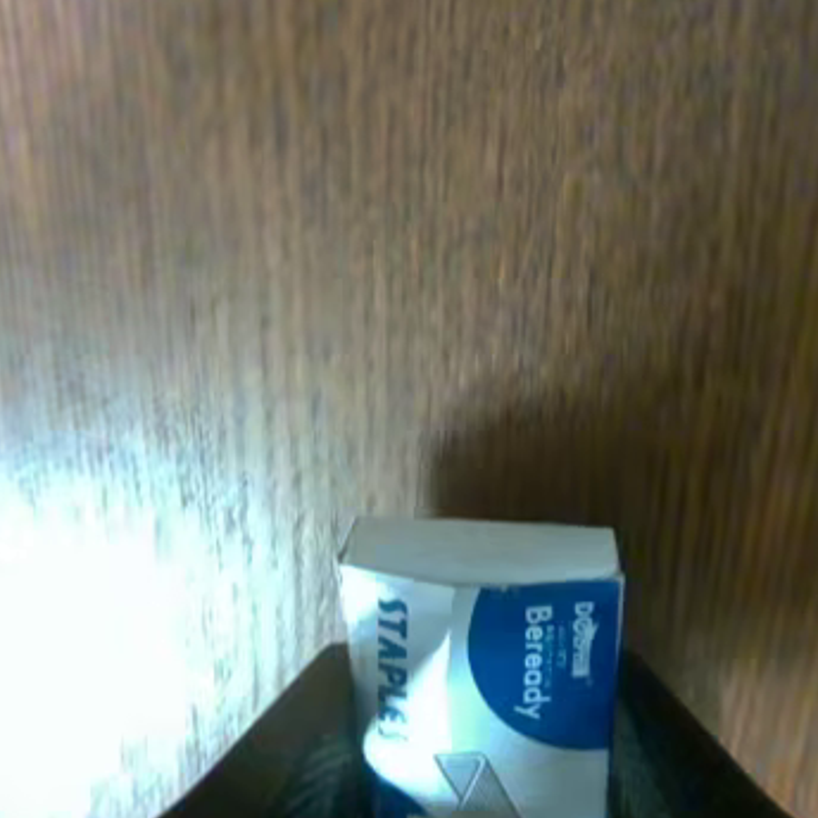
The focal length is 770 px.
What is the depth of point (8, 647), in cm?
11.4
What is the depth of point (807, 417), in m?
0.095
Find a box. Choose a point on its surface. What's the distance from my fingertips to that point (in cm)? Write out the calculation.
Where the fingertips would meet: at (481, 682), depth ≈ 9.5 cm
Box: at (481, 602), depth ≈ 7.6 cm
Forward = object depth - fingertip depth = 7.6 - 9.5 = -1.9 cm
Right of the fingertips ≈ 0.0 cm
Down from the fingertips ≈ -1.5 cm
Total distance = √(forward² + right² + down²) = √((-1.9)² + 0.0² + (-1.5)²) = 2.4 cm
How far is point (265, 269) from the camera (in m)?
0.096
